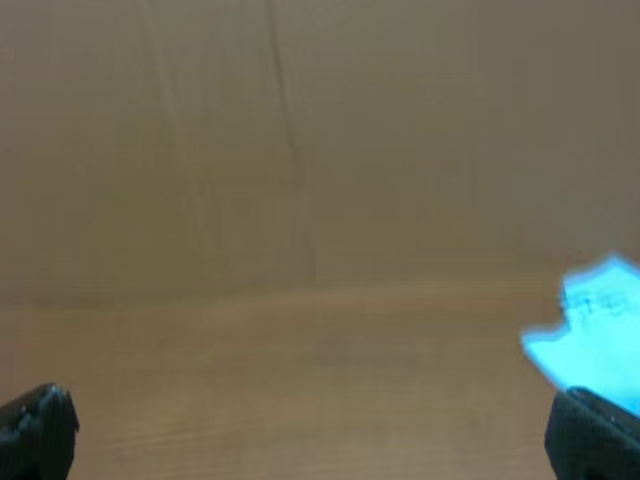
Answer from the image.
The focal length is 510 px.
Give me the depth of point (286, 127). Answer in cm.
Somewhere near 62.0cm.
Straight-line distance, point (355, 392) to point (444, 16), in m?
Close to 0.409m.
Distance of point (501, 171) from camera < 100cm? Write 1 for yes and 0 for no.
1
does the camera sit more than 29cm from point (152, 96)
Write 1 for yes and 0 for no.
1
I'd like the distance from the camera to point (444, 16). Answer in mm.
Approximately 551mm.
